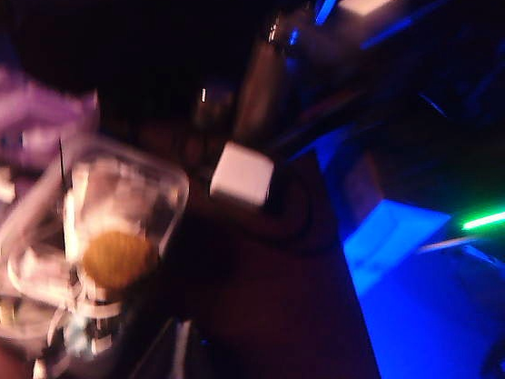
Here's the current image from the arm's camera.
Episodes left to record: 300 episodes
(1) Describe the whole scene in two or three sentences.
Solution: A blurry, dimly lit view shows a dark table with a clear plastic container of jumbled items on the left and a small white block-like object near the middle. A round brownish-orange object is in front of the container's contents. To the right, the area beyond the table is lit bright blue, with a glowing green streak at the edge.
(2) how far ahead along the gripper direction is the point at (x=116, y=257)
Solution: Estimated 21.4cm.
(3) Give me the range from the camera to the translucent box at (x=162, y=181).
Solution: Looks like 45.3cm.
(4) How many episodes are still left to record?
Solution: 300 episodes
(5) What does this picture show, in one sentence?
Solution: It shows a blurry, dark tabletop with a clear container of assorted things and a small white object, beside an area glowing with blue light.
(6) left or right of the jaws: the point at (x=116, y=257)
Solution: Hmm, left.
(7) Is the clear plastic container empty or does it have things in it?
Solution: It has things in it
